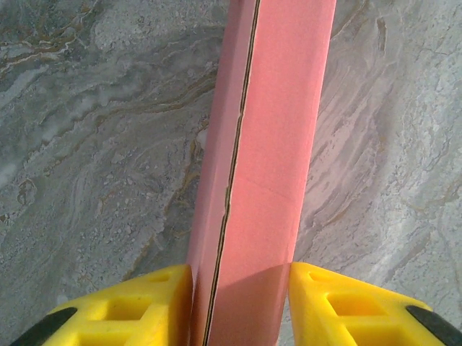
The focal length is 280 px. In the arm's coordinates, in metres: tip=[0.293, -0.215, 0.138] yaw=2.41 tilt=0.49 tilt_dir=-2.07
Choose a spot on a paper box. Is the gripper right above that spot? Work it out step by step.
Paper box: at (267, 95)
Where the gripper would land: (238, 279)
Offset right in the picture ≈ 0.011 m
Offset up in the picture ≈ 0.057 m
Picture right, in the arm's axes = (cos(yaw), sin(yaw)) = (cos(2.41), sin(2.41)) = (-0.744, 0.668)
Picture up, in the arm's axes = (-sin(yaw), cos(yaw)) = (-0.668, -0.744)
Move = offset right × picture right + offset up × picture up = 0.011 × (-0.744, 0.668) + 0.057 × (-0.668, -0.744) = (-0.046, -0.035) m
Goal = tip + move = (0.293, -0.215) + (-0.046, -0.035) = (0.247, -0.250) m
Length of the move = √((-0.046)² + (-0.035)²) = 0.058 m
Lined up (within 0.02 m)? 0.058 ≥ 0.02, so no
